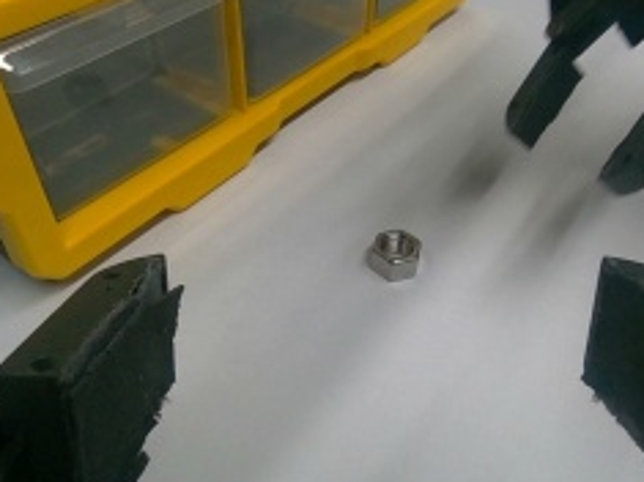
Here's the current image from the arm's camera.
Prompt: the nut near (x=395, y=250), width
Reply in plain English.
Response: Just about 22 mm.

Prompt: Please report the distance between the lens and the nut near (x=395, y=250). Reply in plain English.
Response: I'd say 273 mm.

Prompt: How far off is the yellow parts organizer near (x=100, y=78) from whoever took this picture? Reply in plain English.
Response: 238 mm, roughly.

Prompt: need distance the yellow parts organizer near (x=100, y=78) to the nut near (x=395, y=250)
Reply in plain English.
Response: Just about 145 mm.

